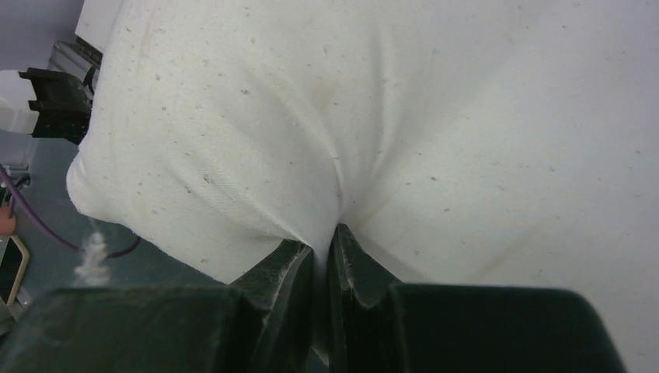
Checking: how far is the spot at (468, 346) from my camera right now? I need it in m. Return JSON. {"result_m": 0.030}
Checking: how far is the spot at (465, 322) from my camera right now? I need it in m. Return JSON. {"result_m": 0.031}
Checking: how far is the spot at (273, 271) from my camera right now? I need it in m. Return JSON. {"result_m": 0.087}
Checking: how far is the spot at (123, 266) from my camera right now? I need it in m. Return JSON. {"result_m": 0.503}
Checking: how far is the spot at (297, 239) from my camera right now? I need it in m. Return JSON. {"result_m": 0.115}
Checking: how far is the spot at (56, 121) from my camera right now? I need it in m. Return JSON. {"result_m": 0.435}
